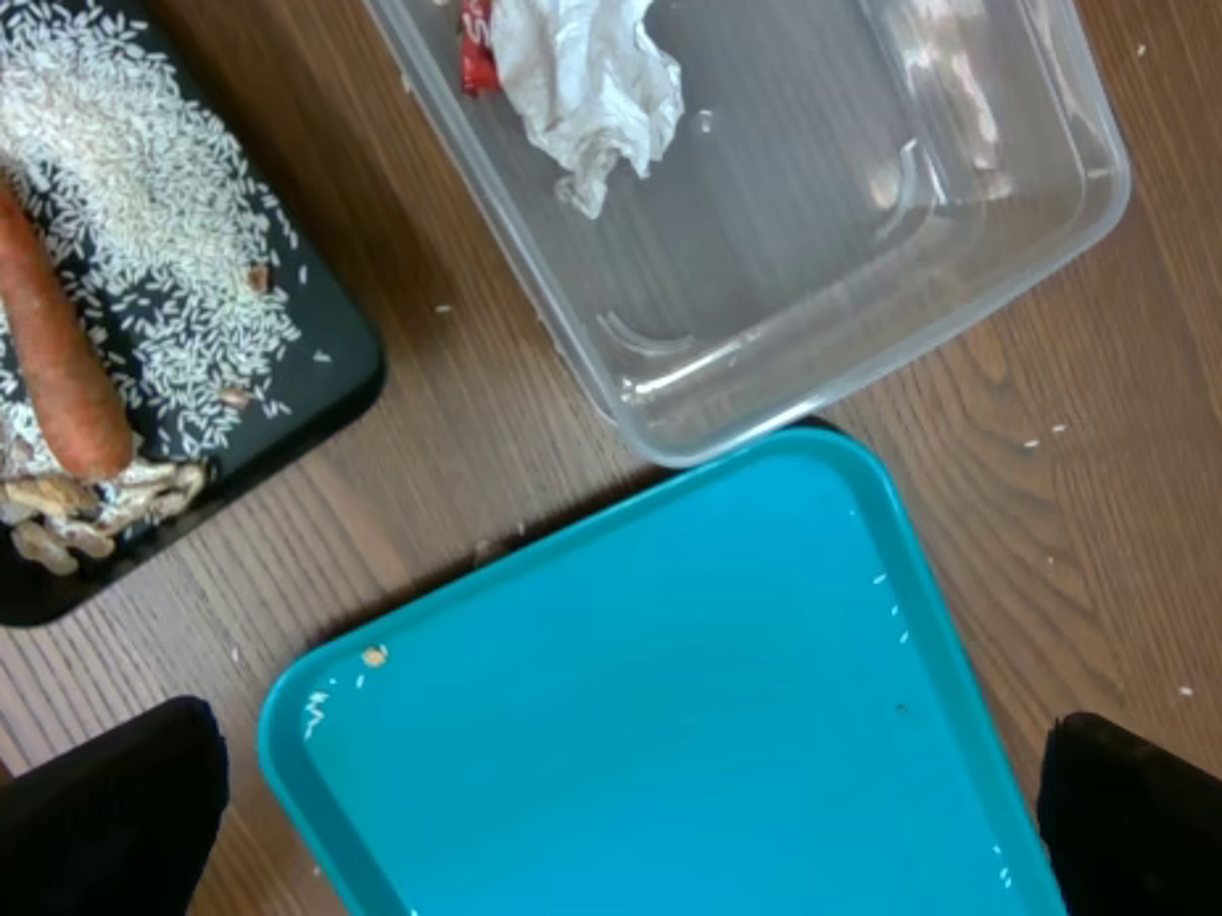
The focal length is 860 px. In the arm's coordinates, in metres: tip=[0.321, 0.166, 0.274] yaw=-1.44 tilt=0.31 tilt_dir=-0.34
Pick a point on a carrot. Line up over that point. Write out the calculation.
Carrot: pixel (72, 397)
Where the gripper would land: (540, 409)
Gap right in the picture ≈ -0.172 m
Gap up in the picture ≈ 0.012 m
Picture right, in the arm's axes = (cos(yaw), sin(yaw)) = (cos(-1.44), sin(-1.44)) = (0.130, -0.991)
Picture up, in the arm's axes = (-sin(yaw), cos(yaw)) = (0.991, 0.130)
Move = gap right × picture right + gap up × picture up = -0.172 × (0.130, -0.991) + 0.012 × (0.991, 0.130) = (-0.010, 0.172) m
Target = tip + move = (0.321, 0.166) + (-0.010, 0.172) = (0.311, 0.338) m
Length of the move = √((-0.010)² + 0.172²) = 0.172 m
Already lined up (within 0.02 m)? 0.172 ≥ 0.02, so no
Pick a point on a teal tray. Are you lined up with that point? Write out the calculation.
Teal tray: pixel (666, 721)
Where the gripper would land: (540, 409)
Gap right in the picture ≈ 0.056 m
Gap up in the picture ≈ -0.148 m
Picture right, in the arm's axes = (cos(yaw), sin(yaw)) = (cos(-1.44), sin(-1.44)) = (0.130, -0.991)
Picture up, in the arm's axes = (-sin(yaw), cos(yaw)) = (0.991, 0.130)
Move = gap right × picture right + gap up × picture up = 0.056 × (0.130, -0.991) + (-0.148) × (0.991, 0.130) = (-0.139, -0.075) m
Target = tip + move = (0.321, 0.166) + (-0.139, -0.075) = (0.182, 0.091) m
Length of the move = √((-0.139)² + (-0.075)²) = 0.158 m
Lined up (within 0.02 m)? 0.158 ≥ 0.02, so no
